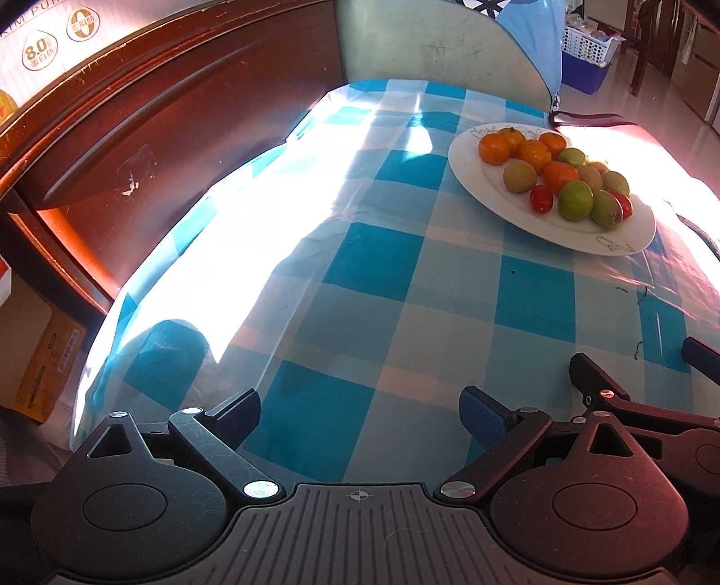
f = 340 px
Estimate the camera's range to the spot at pixel 420,435. Round it.
16 centimetres
Could you estimate how far the dark wooden headboard near 149,135 is from the camera? Round it.
18 centimetres
Find the distance between the plate near 486,189 and the camera. Round it.
24 centimetres
Tell me how far it is between the plate near 486,189 and the dark wooden headboard near 149,135. Round it.
26 centimetres
Compare the spot at pixel 451,109 with the spot at pixel 416,359: which one is closer to the camera?
the spot at pixel 416,359
